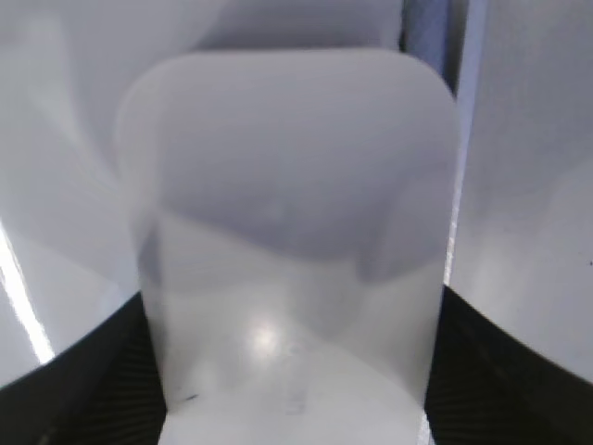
camera-to-pixel (84, 236) minus camera-to-pixel (548, 368), in cm?
around 5.7 cm
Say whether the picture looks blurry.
Yes, it is blurry
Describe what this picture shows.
A blurry close-up shows a pale grey-white object with rounded corners between two dark gripper fingers, in front of plain grey surfaces.
Is the point at (292, 233) less than 20 cm out from the lens?
yes
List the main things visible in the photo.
Pale rounded object, dark gripper fingers, grey surfaces
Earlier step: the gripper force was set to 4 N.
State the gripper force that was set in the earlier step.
4 N
